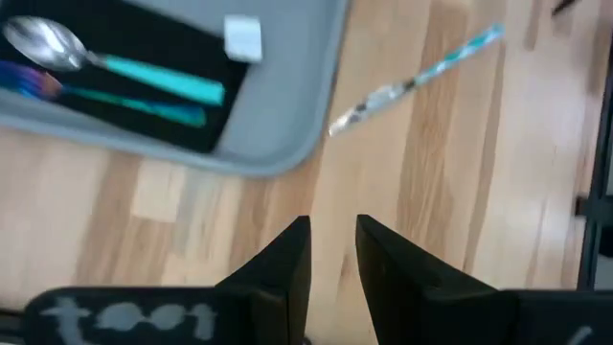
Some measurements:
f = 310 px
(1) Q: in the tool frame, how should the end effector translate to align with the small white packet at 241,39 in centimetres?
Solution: 7.8 to the left, 7.7 up
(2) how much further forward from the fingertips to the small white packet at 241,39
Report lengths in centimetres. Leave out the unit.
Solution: 23.7
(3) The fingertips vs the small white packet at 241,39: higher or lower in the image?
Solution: lower
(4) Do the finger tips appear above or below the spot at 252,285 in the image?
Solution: above
